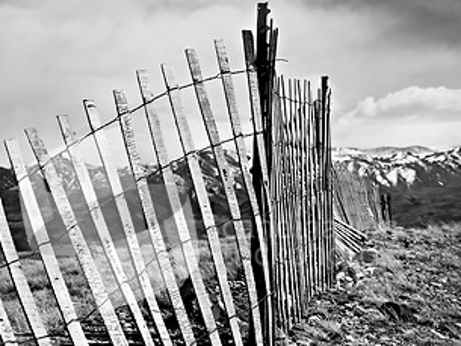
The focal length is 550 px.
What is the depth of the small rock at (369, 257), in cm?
900.0
